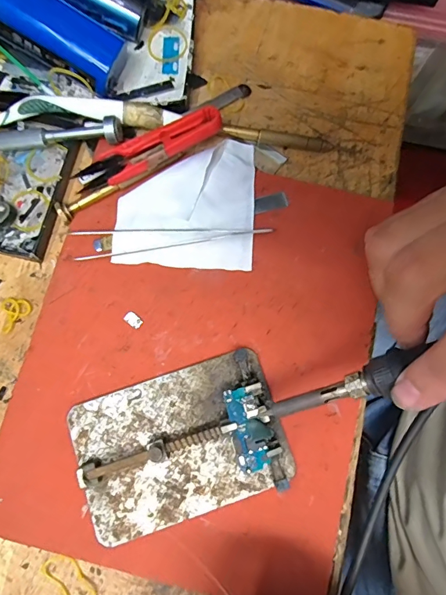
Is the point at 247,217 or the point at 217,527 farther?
the point at 247,217

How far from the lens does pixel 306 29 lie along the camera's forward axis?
11.99 inches

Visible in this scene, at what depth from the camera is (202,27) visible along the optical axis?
30.7cm

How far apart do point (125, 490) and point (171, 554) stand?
4.3 centimetres

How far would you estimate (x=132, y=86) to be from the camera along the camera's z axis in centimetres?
29.3

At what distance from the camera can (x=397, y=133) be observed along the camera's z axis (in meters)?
0.29

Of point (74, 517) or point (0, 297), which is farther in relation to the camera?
point (0, 297)

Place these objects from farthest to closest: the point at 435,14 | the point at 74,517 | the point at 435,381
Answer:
the point at 435,14
the point at 74,517
the point at 435,381

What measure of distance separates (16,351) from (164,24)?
0.25 meters

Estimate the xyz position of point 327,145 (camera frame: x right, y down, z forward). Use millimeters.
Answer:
(72, -105, 285)

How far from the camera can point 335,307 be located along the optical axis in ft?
0.86

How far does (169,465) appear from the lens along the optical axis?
0.24 m

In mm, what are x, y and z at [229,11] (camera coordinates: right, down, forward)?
(5, -213, 308)

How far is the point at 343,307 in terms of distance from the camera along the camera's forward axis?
0.857 feet

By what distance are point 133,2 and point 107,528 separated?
1.075 feet

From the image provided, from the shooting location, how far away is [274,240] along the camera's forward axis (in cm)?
27.0

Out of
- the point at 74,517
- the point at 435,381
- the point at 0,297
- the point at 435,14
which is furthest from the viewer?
the point at 435,14

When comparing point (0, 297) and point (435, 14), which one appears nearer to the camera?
point (0, 297)

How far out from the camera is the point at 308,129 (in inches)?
11.46

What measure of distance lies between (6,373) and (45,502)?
0.08 m

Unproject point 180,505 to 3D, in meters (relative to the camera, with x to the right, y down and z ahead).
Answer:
(-0.024, 0.118, 0.234)

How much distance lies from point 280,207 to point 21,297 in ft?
0.58

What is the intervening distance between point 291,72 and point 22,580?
0.37m
